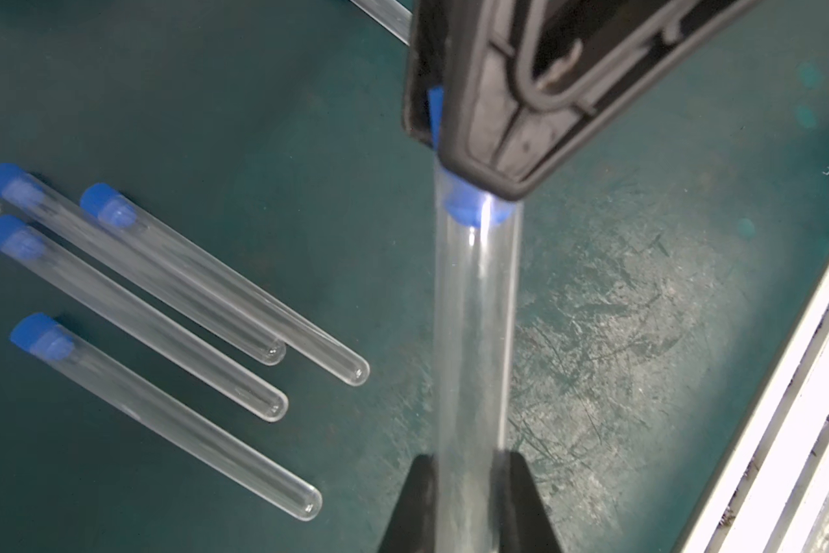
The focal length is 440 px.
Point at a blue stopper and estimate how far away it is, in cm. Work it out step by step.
Pixel: (38, 333)
Opposite edges: (18, 322), (69, 353)
Size in the image = √((69 − 18)² + (353 − 322)²) = 60 px
Physical size ≈ 2.7 cm
Distance from the camera = focal length × physical size ÷ size in the image = 440 × 2.7 ÷ 60 = 19.8 cm
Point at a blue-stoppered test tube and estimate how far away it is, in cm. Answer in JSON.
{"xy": [8, 233], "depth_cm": 20.9}
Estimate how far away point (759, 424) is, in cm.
25.0
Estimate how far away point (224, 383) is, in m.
0.213
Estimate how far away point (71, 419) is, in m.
0.203
